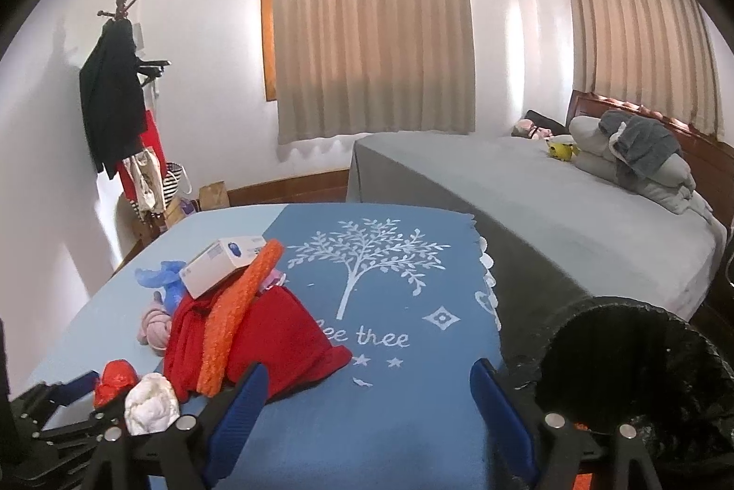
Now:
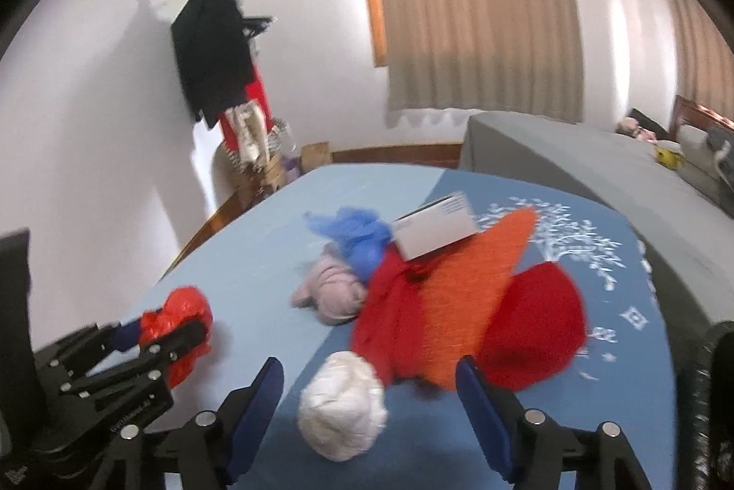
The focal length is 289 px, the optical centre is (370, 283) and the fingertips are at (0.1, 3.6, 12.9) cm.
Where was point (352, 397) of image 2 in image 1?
[152, 402]
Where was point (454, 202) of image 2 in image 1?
[215, 248]
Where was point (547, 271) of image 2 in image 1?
[274, 296]
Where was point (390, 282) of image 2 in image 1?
[182, 318]
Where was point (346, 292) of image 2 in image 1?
[162, 329]
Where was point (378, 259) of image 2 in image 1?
[179, 300]
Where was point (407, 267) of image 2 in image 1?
[194, 305]
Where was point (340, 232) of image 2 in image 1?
[157, 282]
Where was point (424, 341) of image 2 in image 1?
[201, 362]
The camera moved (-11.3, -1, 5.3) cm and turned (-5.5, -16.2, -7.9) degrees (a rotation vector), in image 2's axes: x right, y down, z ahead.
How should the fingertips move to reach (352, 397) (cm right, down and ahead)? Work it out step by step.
Same point in image 1: (152, 402)
Lens distortion: too large to triangulate
Depth by eye ≈ 13.6 cm
Right of the camera ≈ -0.9 cm
Down from the camera ≈ 5.7 cm
From the fingertips = (right, down, depth) − fingertips = (-0.9, 5.7, 13.6) − (0.1, 3.6, 12.9) = (-1.0, 2.1, 0.7) cm
Between the fingers? no
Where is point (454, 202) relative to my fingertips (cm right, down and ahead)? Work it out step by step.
Same point in image 1: (215, 248)
Lens distortion: too large to triangulate
Depth by eye ≈ 18.1 cm
Right of the camera ≈ 5.6 cm
Down from the camera ≈ -5.4 cm
From the fingertips = (right, down, depth) − fingertips = (5.6, -5.4, 18.1) − (0.1, 3.6, 12.9) = (5.5, -9.0, 5.2) cm
Between the fingers? no
